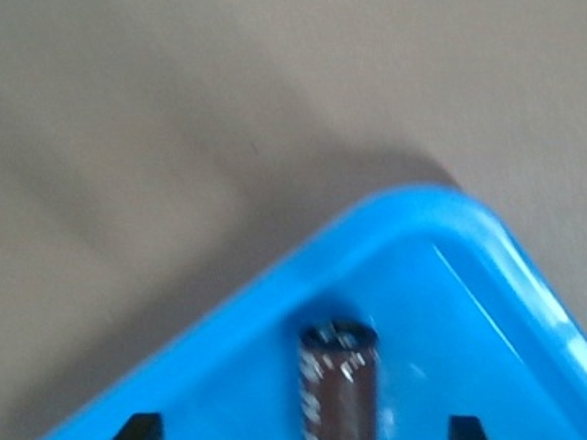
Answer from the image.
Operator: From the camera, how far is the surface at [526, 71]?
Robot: Roughly 21.7 centimeters.
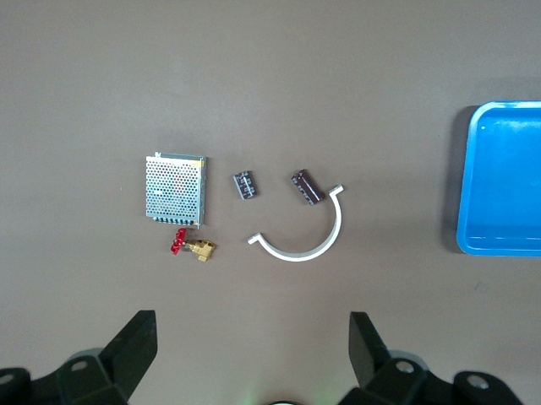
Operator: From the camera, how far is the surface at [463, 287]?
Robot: Roughly 62.2 centimeters.
